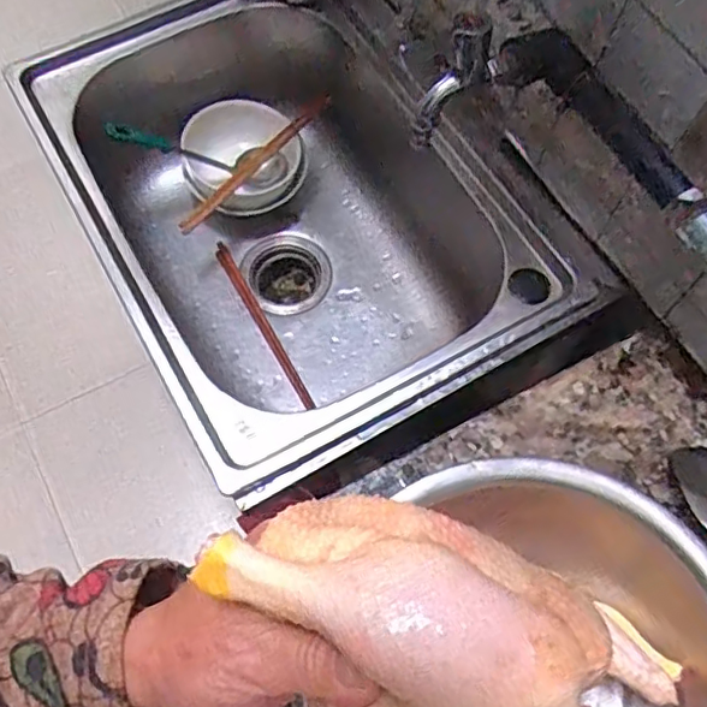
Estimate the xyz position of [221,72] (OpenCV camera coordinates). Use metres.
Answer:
(-0.151, -0.319, 0.792)

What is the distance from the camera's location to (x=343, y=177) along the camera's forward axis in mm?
864

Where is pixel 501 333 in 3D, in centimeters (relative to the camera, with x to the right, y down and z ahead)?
(12.6, -1.6, 59.8)

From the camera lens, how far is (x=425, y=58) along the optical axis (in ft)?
2.421

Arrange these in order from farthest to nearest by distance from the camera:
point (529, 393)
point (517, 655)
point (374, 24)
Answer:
point (374, 24) > point (529, 393) > point (517, 655)

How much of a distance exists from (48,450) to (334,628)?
127.0 cm

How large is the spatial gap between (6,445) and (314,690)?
4.134ft

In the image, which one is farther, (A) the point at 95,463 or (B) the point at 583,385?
(A) the point at 95,463

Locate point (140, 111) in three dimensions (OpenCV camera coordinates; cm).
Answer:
(-23.6, -26.6, 76.1)

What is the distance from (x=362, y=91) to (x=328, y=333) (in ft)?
0.932

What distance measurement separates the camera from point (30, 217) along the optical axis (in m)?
1.488

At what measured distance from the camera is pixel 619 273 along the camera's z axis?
61.3cm

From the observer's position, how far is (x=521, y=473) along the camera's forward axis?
466 mm

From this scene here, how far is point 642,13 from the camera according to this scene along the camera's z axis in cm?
48.6

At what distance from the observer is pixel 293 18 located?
779 millimetres

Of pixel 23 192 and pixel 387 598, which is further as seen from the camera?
pixel 23 192

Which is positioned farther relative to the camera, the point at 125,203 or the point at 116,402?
the point at 116,402

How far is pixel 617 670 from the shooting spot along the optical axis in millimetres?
440

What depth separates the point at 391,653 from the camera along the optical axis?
18.5cm

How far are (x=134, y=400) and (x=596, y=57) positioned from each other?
1.062 meters

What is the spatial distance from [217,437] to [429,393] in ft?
0.600

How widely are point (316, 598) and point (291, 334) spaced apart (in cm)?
60.2

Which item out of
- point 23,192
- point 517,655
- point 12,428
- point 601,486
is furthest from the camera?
point 23,192
